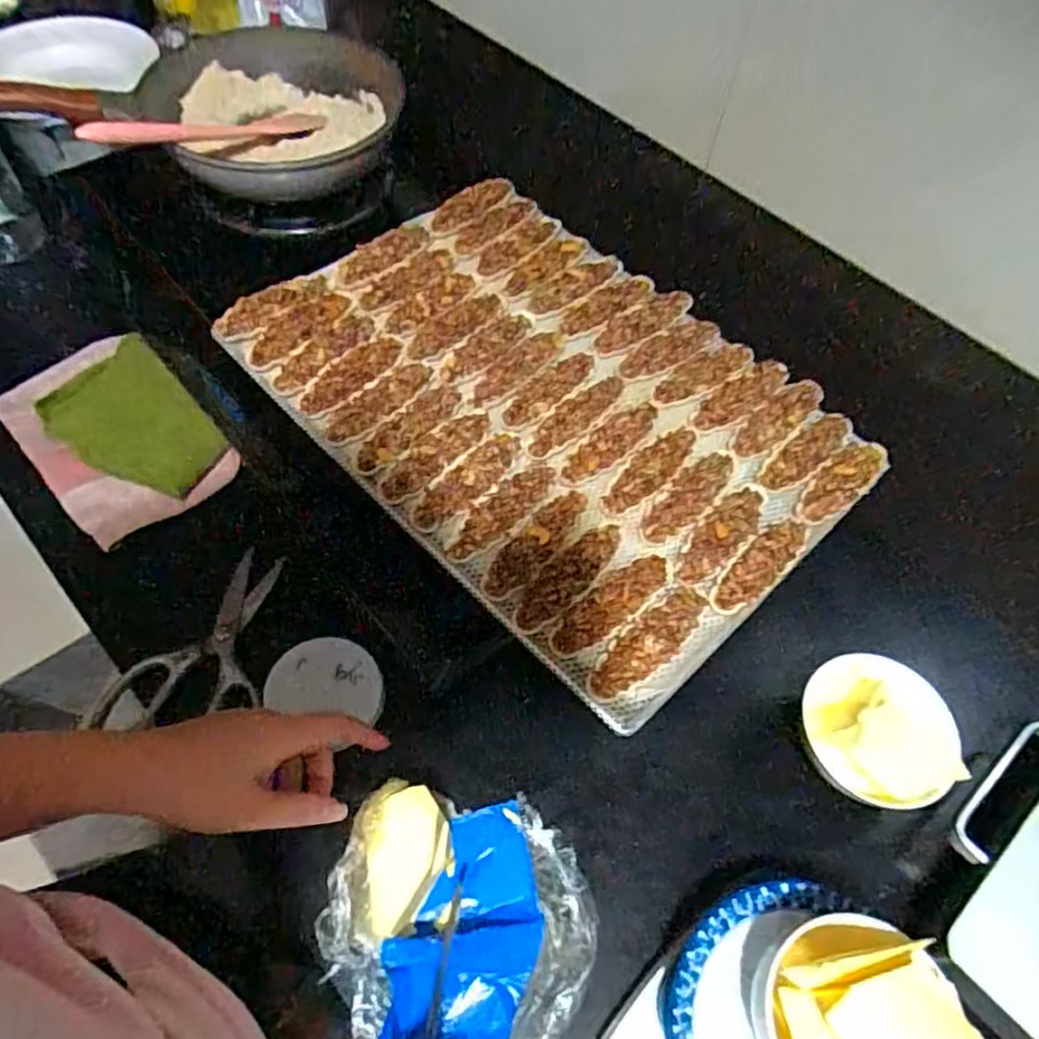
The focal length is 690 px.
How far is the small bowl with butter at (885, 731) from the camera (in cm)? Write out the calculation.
Opposite edges: (802, 731), (959, 731)
Real size ≈ 11.6 cm
Size in the image = 959 - 802 = 157 px
Distance from the camera = focal length · real size / size in the image = 690 · 11.6 / 157 = 51.0 cm
